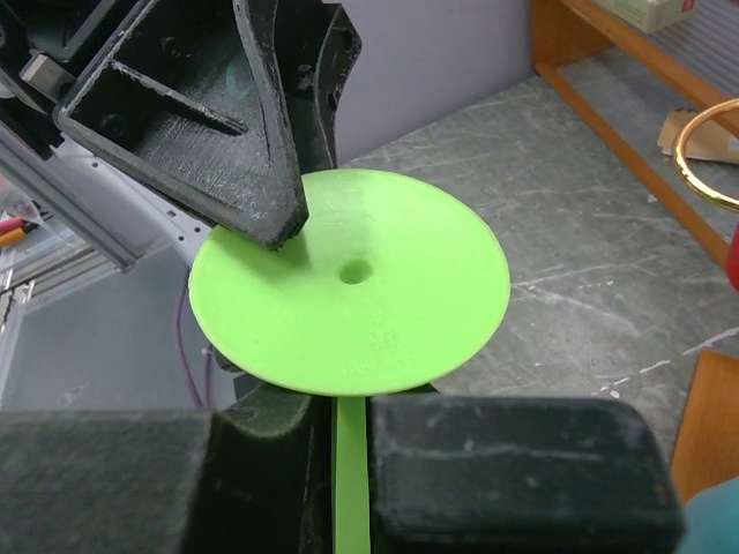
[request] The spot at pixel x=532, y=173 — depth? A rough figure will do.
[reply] About 63 centimeters.
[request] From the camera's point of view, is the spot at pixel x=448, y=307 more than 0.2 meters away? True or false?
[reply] false
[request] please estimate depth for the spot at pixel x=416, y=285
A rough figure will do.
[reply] 10 centimeters or so.
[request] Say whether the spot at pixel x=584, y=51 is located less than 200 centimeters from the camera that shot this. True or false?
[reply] true
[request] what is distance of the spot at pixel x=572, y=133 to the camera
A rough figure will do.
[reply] Estimated at 65 centimeters.
